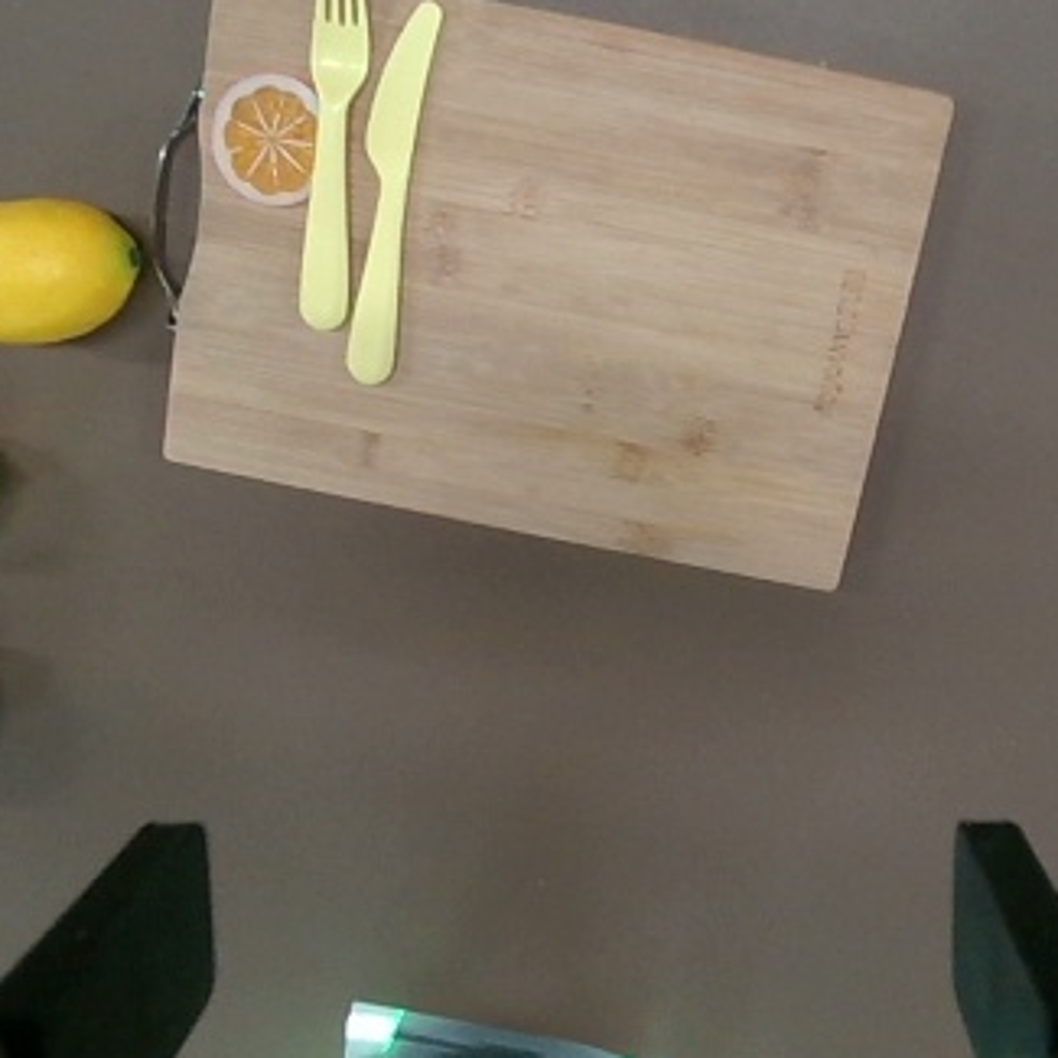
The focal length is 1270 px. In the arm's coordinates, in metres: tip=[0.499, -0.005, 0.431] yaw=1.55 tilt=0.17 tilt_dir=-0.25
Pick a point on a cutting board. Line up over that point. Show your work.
Cutting board: pixel (558, 297)
Where the gripper would land: (677, 271)
Offset right in the picture ≈ -0.054 m
Offset up in the picture ≈ -0.011 m
Picture right, in the arm's axes = (cos(yaw), sin(yaw)) = (cos(1.55), sin(1.55)) = (0.021, 1.000)
Picture up, in the arm's axes = (-sin(yaw), cos(yaw)) = (-1.000, 0.021)
Move = offset right × picture right + offset up × picture up = -0.054 × (0.021, 1.000) + (-0.011) × (-1.000, 0.021) = (0.010, -0.054) m
New position = tip + move = (0.499, -0.005) + (0.010, -0.054) = (0.509, -0.059) m
Length of the move = √(0.010² + (-0.054)²) = 0.055 m
Lined up before moving (within 0.02 m)? 0.055 ≥ 0.02, so no
